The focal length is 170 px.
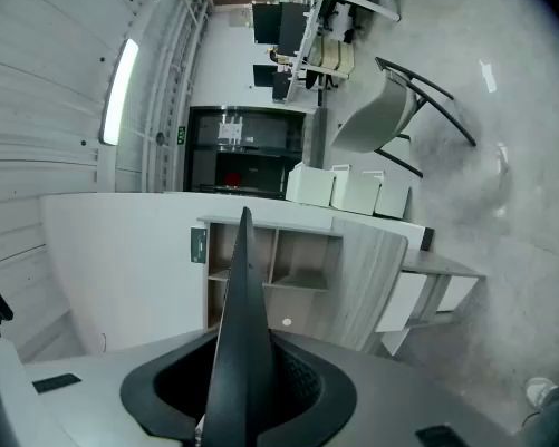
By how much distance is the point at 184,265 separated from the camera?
77.3 centimetres

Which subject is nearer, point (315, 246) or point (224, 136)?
point (315, 246)

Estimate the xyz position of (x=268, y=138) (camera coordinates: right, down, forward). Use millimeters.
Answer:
(-179, -1670, 3200)

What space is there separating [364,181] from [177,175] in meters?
3.03

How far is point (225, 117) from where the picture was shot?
119.35 inches

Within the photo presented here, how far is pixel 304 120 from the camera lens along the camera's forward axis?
10.492 ft

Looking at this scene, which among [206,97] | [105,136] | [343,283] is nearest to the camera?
[343,283]

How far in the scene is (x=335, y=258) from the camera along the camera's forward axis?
2.412 ft

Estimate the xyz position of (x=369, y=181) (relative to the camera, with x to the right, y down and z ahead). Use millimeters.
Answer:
(607, -289, 1099)

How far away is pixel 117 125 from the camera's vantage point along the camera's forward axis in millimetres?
1027

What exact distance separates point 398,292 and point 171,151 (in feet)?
11.48

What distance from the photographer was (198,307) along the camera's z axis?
32.18 inches

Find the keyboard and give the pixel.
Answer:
[311,17]

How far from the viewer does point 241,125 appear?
3.10 m

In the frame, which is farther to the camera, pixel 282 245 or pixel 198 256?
pixel 282 245

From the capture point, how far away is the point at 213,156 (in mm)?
3131

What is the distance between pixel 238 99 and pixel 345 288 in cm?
370.9

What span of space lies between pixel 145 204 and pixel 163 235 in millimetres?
192
